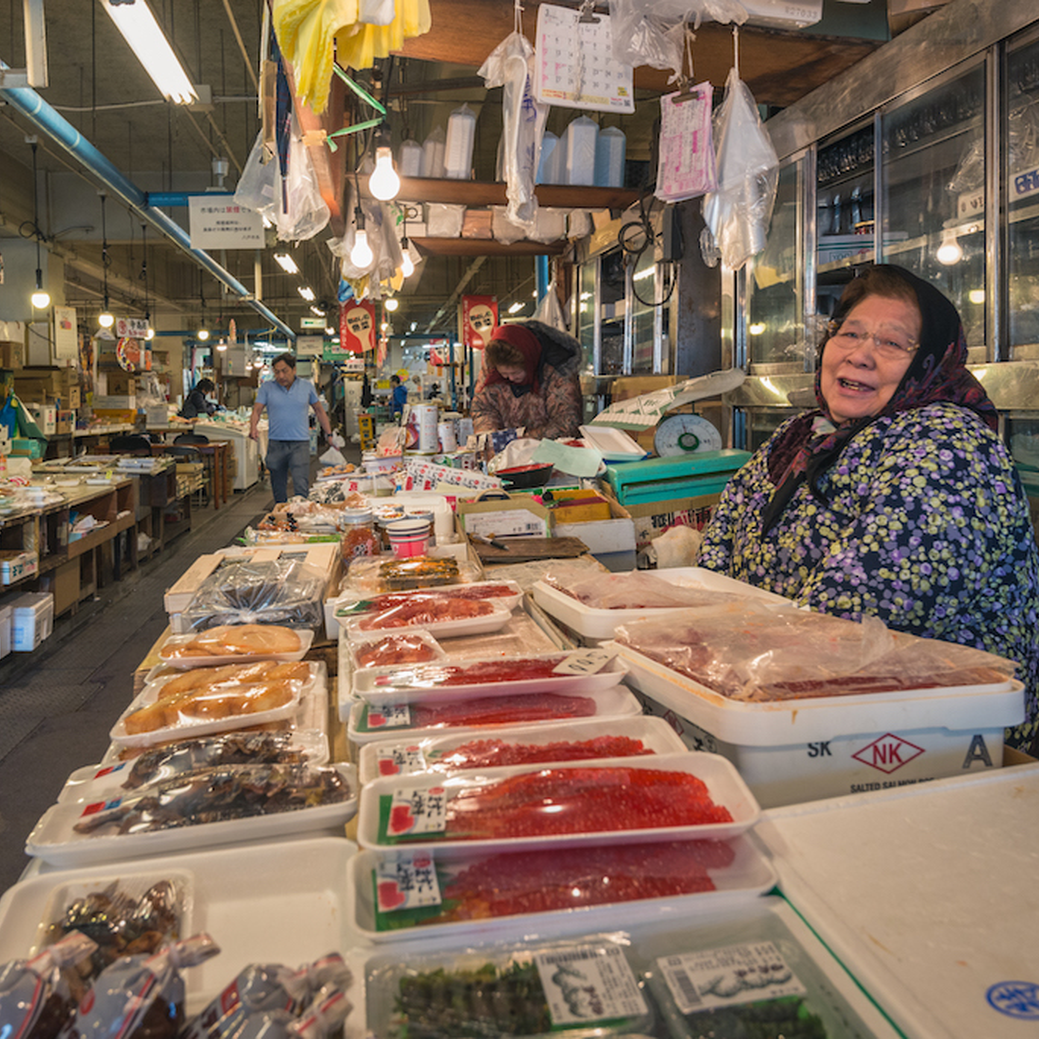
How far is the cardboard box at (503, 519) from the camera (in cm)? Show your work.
Endpoints: (457, 517), (550, 515)
True size ≈ 32.2 cm
Apparent size = √((550 - 457)² + (517 - 515)²) = 93 px
Focal length ≈ 840 px
Distance = focal length × true size / apparent size = 840 × 32.2 / 93 = 290.8 cm
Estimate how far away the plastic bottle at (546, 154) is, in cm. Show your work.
Endpoints: (548, 131), (548, 184)
True size ≈ 33.0 cm
Apparent size = 184 - 131 = 53 px
Distance = focal length × true size / apparent size = 840 × 33.0 / 53 = 523.0 cm
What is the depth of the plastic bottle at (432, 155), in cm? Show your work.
Endpoints: (435, 126), (433, 178)
True size ≈ 31.8 cm
Apparent size = √((435 - 433)² + (178 - 126)²) = 52 px
Distance = focal length × true size / apparent size = 840 × 31.8 / 52 = 513.7 cm
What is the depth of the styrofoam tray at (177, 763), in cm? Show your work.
Endpoints: (64, 785), (327, 741)
True size ≈ 38.7 cm
Apparent size = √((327 - 64)² + (785 - 741)²) = 267 px
Distance = focal length × true size / apparent size = 840 × 38.7 / 267 = 121.8 cm
